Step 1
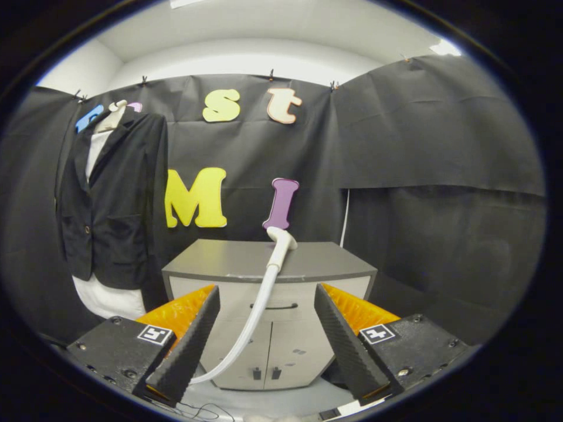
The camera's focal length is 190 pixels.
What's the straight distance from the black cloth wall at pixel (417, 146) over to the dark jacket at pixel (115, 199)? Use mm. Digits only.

999

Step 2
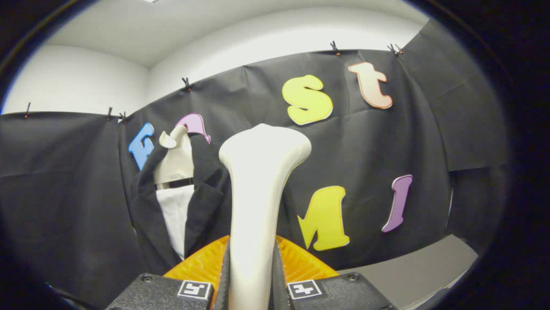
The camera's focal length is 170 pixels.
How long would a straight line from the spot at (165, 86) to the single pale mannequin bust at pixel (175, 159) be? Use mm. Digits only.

1251

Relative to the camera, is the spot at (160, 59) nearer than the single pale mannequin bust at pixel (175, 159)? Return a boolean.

False

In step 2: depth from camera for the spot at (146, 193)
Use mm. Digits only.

290

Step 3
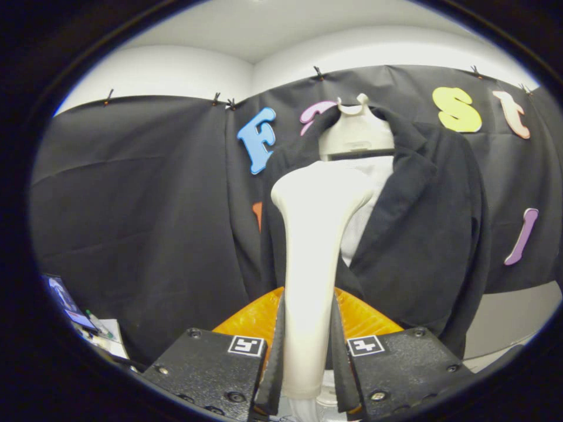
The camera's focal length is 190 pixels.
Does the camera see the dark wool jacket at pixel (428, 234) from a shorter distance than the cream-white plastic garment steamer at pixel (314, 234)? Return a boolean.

False

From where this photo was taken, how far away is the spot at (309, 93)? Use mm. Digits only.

728

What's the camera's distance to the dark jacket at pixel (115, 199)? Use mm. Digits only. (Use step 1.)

367

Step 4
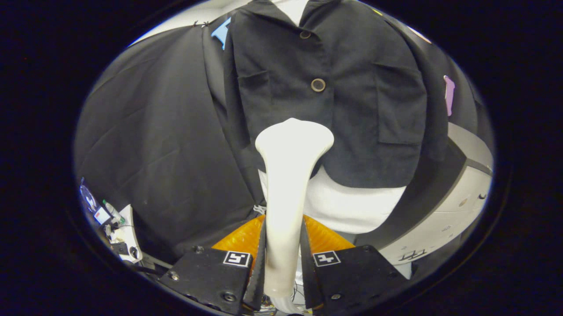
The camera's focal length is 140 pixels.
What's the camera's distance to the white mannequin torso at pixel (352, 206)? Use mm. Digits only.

267

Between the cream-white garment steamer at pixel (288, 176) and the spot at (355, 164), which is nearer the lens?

cream-white garment steamer at pixel (288, 176)

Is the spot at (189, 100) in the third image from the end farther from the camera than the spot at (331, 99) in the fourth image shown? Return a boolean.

True

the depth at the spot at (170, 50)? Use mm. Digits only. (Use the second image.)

1208

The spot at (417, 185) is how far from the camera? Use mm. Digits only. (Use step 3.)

197

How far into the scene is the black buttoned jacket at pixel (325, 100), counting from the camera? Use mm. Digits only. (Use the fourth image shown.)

197

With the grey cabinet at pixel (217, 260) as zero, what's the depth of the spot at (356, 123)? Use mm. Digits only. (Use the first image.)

298

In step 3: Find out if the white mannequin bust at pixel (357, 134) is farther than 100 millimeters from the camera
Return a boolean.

True

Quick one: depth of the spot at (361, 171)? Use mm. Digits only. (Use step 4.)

222

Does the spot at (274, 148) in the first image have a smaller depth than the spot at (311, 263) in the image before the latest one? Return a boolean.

False

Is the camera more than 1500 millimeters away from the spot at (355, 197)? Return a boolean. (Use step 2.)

False

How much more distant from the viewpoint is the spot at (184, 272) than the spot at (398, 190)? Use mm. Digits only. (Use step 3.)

564

